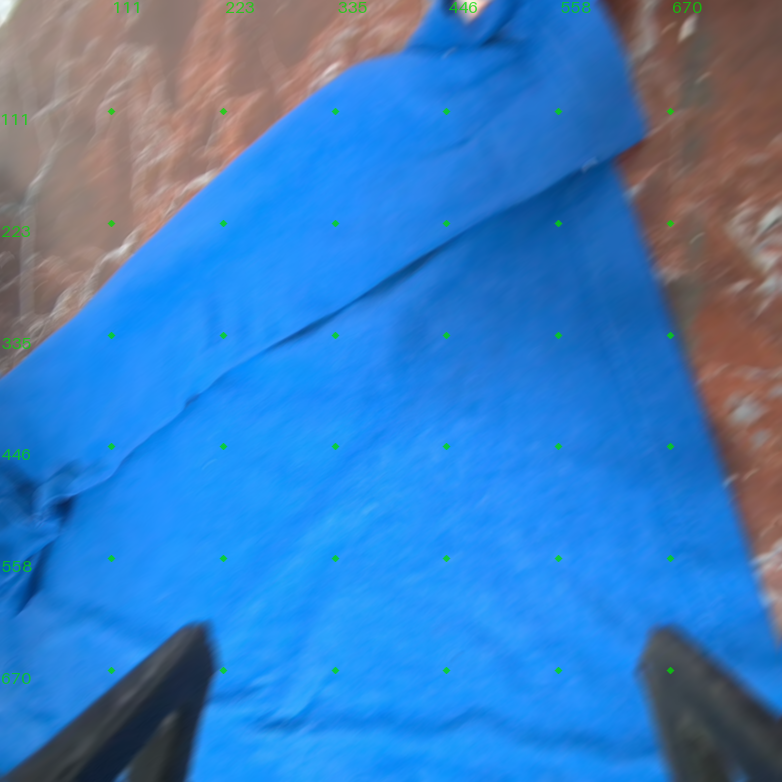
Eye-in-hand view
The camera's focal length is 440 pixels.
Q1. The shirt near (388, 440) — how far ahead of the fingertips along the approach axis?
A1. 9.9 centimetres.

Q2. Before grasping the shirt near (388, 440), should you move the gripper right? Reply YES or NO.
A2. NO.

